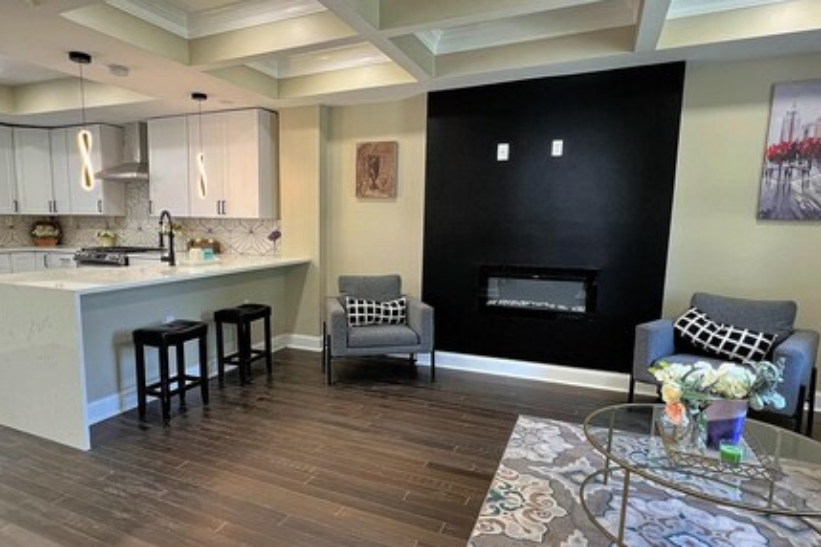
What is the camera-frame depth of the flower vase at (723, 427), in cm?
212.2
